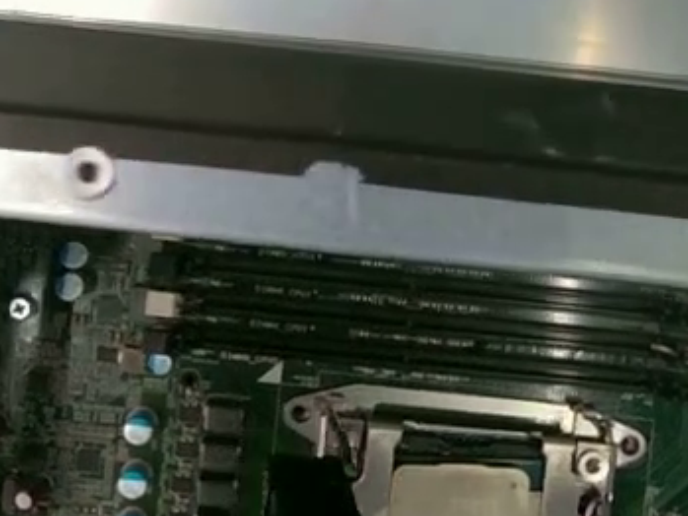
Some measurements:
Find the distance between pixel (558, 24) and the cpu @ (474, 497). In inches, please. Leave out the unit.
5.8
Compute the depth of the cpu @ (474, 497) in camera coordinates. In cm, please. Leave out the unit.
22.5
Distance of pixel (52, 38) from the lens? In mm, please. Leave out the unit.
69
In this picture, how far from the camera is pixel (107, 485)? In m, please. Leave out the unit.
0.222
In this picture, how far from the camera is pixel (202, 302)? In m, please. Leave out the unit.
0.218
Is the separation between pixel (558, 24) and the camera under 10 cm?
No
